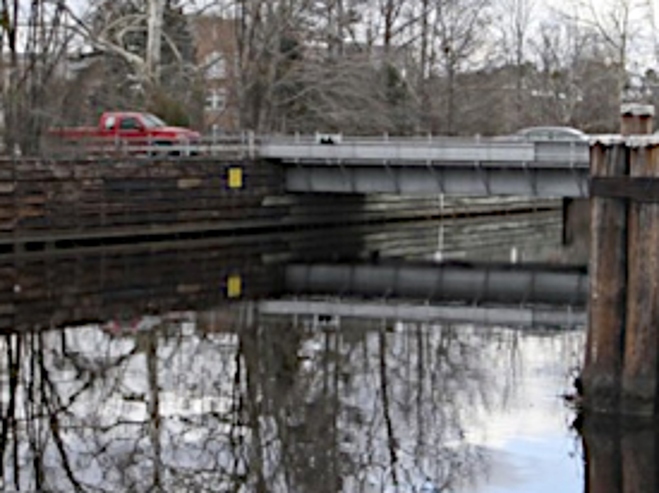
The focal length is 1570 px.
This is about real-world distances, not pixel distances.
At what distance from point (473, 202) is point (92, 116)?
15398 mm

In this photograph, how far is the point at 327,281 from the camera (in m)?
35.1

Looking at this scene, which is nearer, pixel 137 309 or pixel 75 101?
pixel 137 309

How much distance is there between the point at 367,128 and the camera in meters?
57.5

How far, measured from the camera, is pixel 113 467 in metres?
15.2

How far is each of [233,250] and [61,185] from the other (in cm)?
529

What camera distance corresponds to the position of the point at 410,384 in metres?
20.5

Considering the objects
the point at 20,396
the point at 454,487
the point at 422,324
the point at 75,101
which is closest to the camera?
the point at 454,487

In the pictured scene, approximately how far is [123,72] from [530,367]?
41.4m

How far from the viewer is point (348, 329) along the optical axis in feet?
86.3

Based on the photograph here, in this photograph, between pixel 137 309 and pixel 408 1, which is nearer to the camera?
pixel 137 309

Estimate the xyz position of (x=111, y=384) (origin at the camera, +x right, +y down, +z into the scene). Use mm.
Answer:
(-2682, 1696, 19960)

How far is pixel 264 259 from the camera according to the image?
1575 inches

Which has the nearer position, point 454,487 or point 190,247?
point 454,487

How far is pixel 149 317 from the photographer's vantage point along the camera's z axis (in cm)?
2691

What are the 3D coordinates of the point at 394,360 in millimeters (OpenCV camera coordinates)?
(945, 1631, 22758)

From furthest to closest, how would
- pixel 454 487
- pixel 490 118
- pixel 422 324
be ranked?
pixel 490 118, pixel 422 324, pixel 454 487

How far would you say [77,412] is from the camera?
17.9 meters

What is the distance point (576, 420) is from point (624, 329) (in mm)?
1605

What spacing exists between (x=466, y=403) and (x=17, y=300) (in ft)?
40.1

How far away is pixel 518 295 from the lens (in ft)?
107

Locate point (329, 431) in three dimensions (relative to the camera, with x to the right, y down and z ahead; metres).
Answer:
(0.02, 1.99, 17.09)

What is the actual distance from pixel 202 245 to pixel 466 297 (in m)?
11.8
